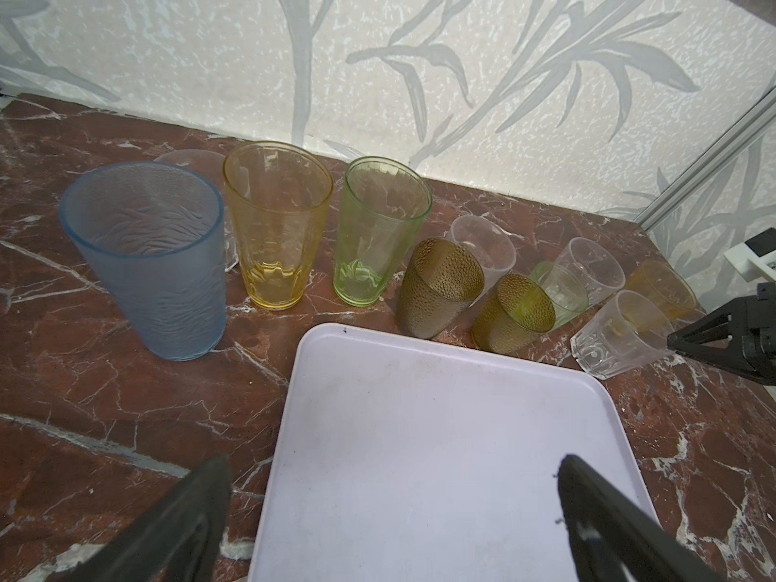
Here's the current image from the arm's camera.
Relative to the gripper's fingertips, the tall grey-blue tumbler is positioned 19 cm to the left, 3 cm up and 18 cm forward.
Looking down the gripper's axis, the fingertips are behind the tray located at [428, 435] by 16 cm.
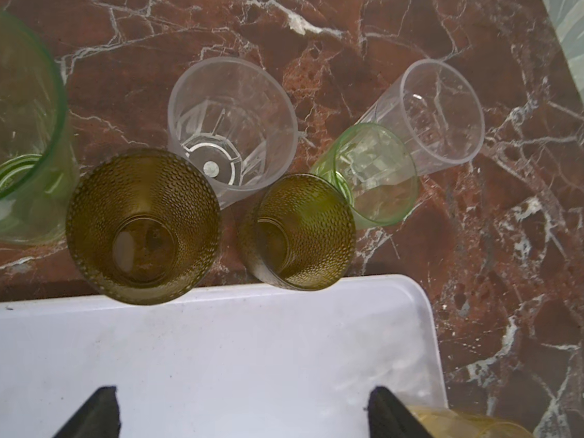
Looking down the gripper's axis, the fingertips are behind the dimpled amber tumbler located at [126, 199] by 14 cm.
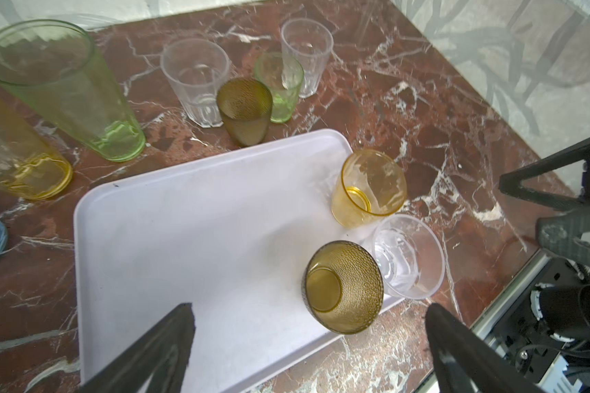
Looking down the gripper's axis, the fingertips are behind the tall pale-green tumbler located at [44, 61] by 21 cm.
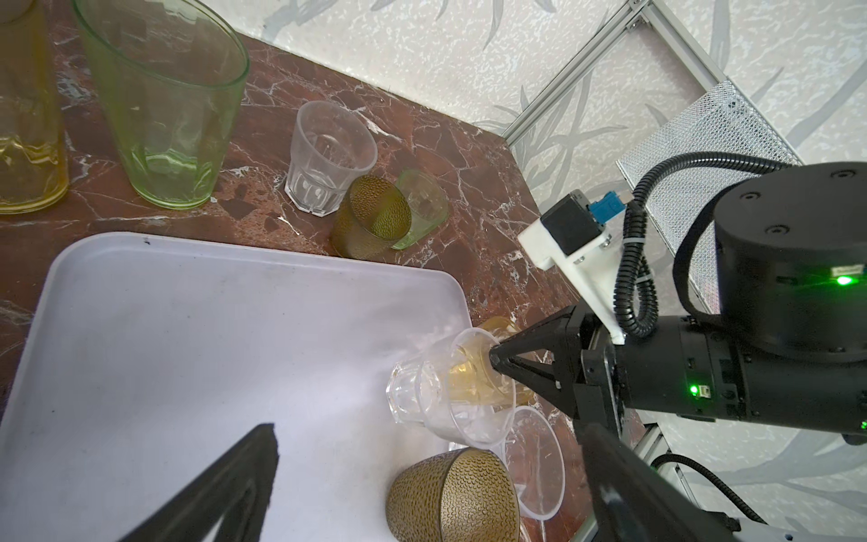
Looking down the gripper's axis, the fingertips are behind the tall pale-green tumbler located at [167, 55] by 20 cm.
